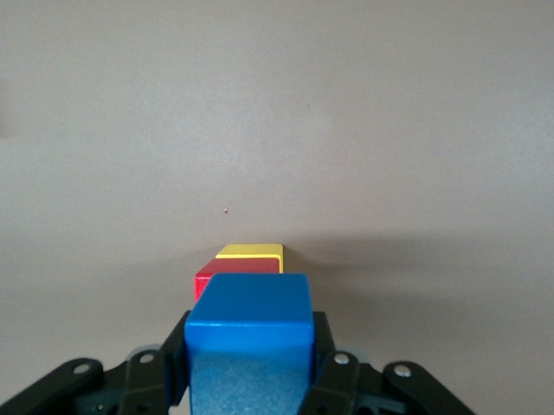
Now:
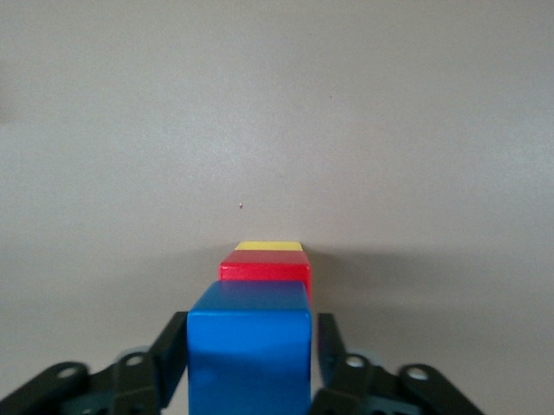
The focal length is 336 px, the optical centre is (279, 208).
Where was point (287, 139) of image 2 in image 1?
[268, 147]
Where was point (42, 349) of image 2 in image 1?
[48, 346]
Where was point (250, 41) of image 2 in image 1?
[230, 53]
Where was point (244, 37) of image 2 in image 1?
[224, 50]
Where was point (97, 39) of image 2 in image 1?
[86, 56]
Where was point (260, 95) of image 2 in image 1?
[241, 105]
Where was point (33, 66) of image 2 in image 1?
[28, 83]
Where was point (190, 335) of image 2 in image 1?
moved
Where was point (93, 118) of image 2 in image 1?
[85, 132]
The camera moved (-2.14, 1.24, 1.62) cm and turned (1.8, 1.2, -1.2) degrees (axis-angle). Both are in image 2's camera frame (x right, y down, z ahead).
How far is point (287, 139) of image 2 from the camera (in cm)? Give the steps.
In image 1: (268, 147)
Lens distortion: small
With the camera's turn undone = (268, 147) rotated by (-1.8, -1.2, 1.2) degrees = (262, 158)
Parallax in x = 262 − 287 = -25 px
Pixels from centre = 262 − 279 = -17 px
Depth = (focal length × move right − pixels from centre × move ahead) ÷ parallax = (336 × (-2.14) − (-17) × 1.62) ÷ (-25) = (-719.04 − (-27.54)) ÷ (-25) = -691.5 ÷ (-25) = 27.7 cm
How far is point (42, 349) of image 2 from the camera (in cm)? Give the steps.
In image 1: (48, 346)
Lens distortion: small
With the camera's turn undone = (48, 346) rotated by (-1.8, -1.2, 1.2) degrees = (31, 356)
Parallax in x = 31 − 42 = -11 px
Pixels from centre = 31 − 279 = -248 px
Depth = (focal length × move right − pixels from centre × move ahead) ÷ parallax = (336 × (-2.14) − (-248) × 1.62) ÷ (-11) = (-719.04 − (-401.76)) ÷ (-11) = -317.28 ÷ (-11) = 28.8 cm
